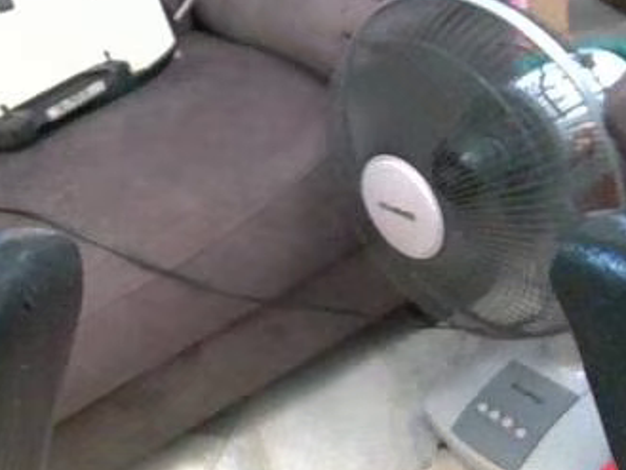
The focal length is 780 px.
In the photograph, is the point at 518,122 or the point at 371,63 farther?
the point at 371,63

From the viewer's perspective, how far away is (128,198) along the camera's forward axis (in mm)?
825

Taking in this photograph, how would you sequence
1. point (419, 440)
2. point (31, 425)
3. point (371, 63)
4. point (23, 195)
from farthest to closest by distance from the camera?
point (419, 440), point (23, 195), point (371, 63), point (31, 425)

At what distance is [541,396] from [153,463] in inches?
20.18

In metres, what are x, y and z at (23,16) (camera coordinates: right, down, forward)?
(-0.389, -0.293, 1.004)

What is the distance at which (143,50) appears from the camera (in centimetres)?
103.7

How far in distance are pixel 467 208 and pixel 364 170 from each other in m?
0.11

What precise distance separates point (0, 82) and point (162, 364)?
0.43 m

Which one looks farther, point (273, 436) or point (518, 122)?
point (273, 436)

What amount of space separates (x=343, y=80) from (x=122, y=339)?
36.5 centimetres

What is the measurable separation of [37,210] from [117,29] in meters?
0.33

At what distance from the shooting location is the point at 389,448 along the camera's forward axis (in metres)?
0.97

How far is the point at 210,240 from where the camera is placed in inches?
32.94

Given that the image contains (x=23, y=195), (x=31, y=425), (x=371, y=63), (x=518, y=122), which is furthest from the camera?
(x=23, y=195)

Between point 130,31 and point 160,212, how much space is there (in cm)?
34.2

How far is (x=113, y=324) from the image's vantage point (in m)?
0.82

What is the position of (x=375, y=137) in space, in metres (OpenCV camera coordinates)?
(0.054, -0.087, 0.697)

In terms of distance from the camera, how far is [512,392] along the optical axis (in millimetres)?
919

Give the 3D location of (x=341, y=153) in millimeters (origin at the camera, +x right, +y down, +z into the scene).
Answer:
(25, -79, 750)

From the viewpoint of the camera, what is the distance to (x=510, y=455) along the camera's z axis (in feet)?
2.87

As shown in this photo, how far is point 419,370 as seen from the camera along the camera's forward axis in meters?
1.06

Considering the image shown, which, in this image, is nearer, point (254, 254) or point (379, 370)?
point (254, 254)

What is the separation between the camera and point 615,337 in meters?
0.09
